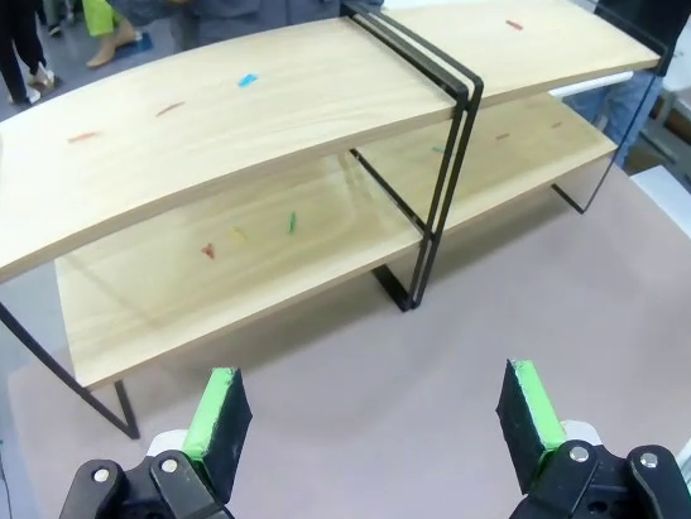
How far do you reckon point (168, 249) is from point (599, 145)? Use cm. 72.6cm
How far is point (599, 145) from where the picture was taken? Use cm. 72.7cm
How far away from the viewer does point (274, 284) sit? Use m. 0.471m
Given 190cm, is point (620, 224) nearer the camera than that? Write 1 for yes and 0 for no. 1
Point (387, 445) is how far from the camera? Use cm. 53.0cm
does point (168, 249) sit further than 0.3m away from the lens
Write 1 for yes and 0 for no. 1
